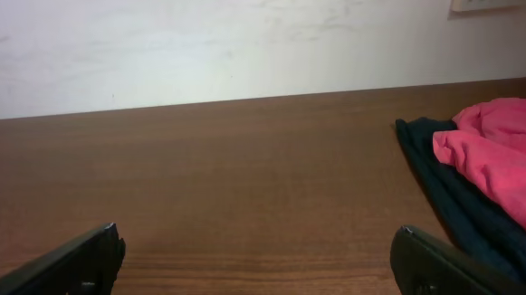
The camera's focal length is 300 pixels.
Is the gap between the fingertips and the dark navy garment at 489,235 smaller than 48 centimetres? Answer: yes
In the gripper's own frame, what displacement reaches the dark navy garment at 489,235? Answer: 21.2 centimetres right, 12.5 centimetres down, 13.1 centimetres forward
